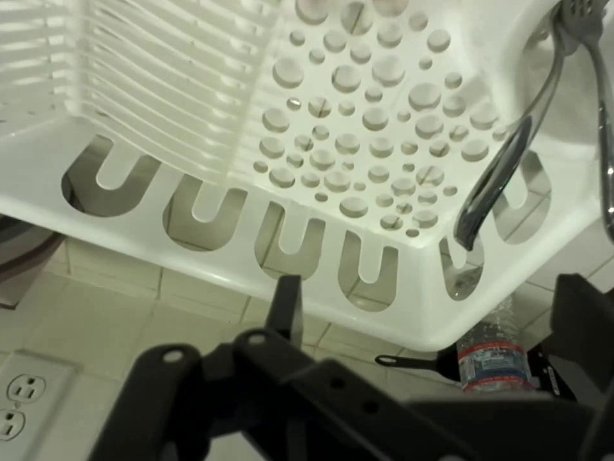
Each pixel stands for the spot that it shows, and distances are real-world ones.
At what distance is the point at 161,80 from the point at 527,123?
28.7 cm

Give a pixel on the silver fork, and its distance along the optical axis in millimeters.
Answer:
[609, 153], 252 millimeters

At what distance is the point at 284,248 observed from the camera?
0.427m

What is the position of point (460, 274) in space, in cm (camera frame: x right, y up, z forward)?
(14.5, -4.2, 43.2)

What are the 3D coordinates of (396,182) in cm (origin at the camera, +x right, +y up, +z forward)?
(8.5, 4.6, 44.1)

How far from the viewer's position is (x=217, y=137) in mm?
422

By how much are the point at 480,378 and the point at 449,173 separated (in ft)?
0.632

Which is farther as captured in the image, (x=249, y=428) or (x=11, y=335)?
(x=11, y=335)

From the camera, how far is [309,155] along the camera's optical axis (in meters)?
0.428

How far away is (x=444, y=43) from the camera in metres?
0.345

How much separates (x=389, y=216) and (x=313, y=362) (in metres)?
0.378

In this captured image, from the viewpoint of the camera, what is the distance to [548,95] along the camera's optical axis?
255 millimetres

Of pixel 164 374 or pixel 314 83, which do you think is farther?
pixel 314 83

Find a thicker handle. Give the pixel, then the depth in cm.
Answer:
[496,175], 24.9 cm

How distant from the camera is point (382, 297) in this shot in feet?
1.532

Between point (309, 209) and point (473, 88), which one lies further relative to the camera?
point (309, 209)

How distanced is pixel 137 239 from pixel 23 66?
14.9 centimetres

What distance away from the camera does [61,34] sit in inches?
14.43

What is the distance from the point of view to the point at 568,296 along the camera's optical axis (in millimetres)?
144
